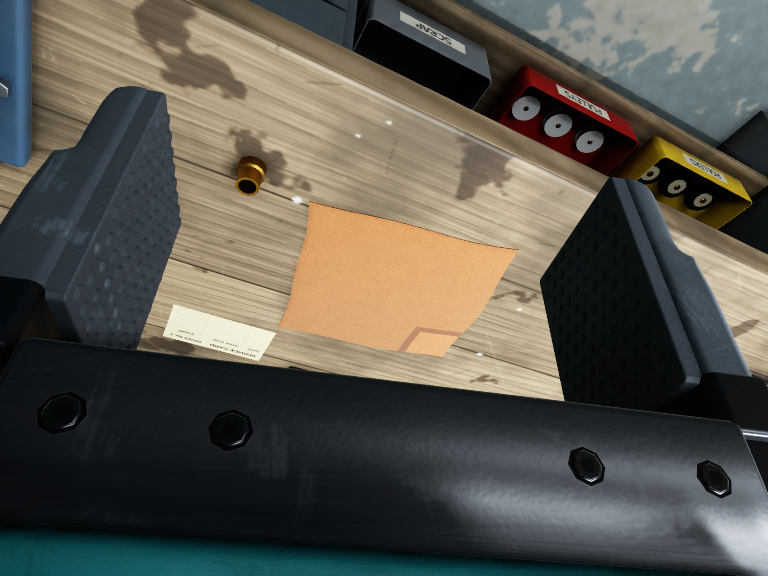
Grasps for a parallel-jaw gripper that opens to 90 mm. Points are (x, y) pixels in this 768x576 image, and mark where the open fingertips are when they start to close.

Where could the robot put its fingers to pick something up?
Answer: [[224, 161], [277, 178]]

